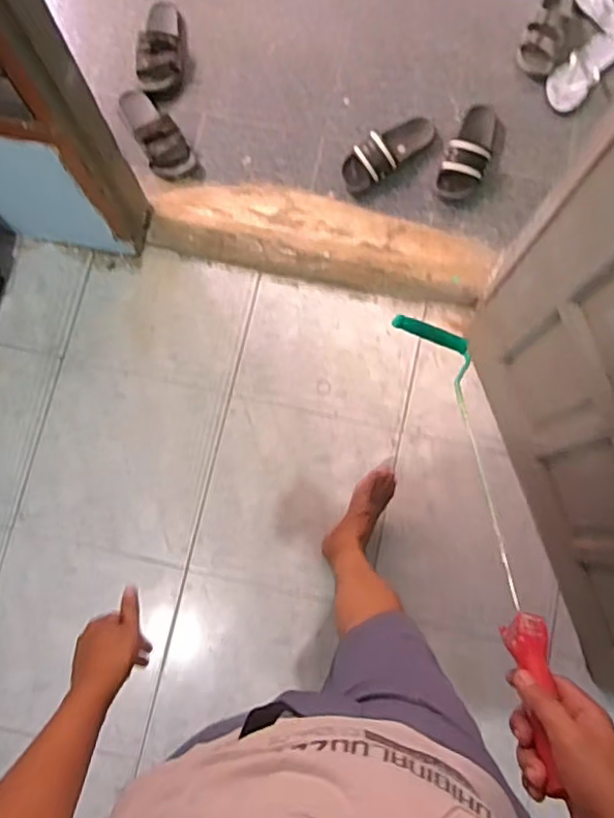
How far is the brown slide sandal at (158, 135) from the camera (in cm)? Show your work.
Opposite edges: (132, 90), (182, 178)
Actual size ≈ 24.7 cm
Apparent size = sqrt((182 - 132)^2 + (178 - 90)^2) = 101 px
Focal length ≈ 620 px
Depth = focal length * actual size / apparent size = 620 * 24.7 / 101 = 151.6 cm
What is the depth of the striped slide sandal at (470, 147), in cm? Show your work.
Opposite edges: (489, 106), (446, 201)
Actual size ≈ 25.0 cm
Apparent size = sqrt((489 - 446)^2 + (201 - 106)^2) = 104 px
Depth = focal length * actual size / apparent size = 620 * 25.0 / 104 = 149.0 cm
